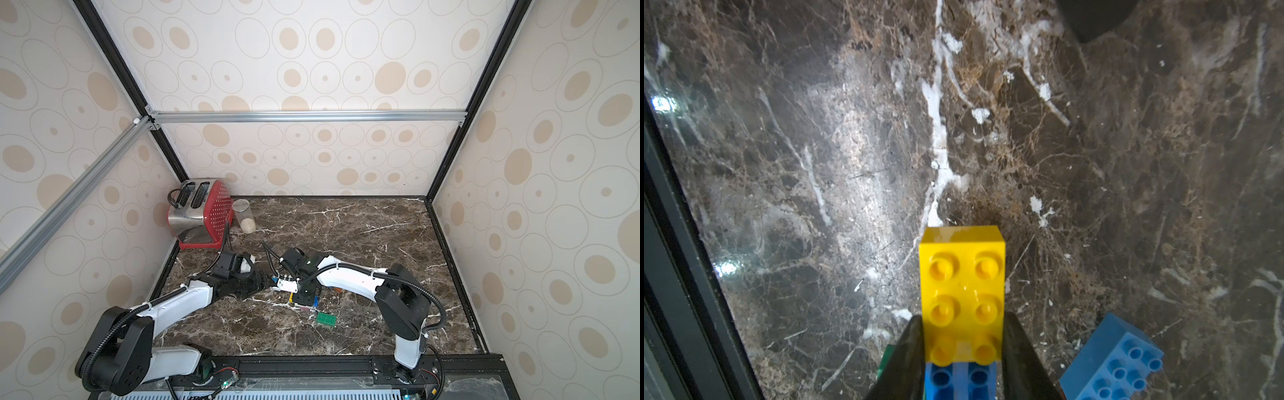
Give the depth of the blue brick near (958,381) relative to the camera. Give it in cm. Leave out the unit.
Answer: 9.3
Quick one: depth of pixel (785,325) (cm)? Leave out the unit.
Answer: 15.8
Give the depth of the yellow brick near (962,277) relative to the camera. Give it in cm. Leave out the unit.
Answer: 8.3
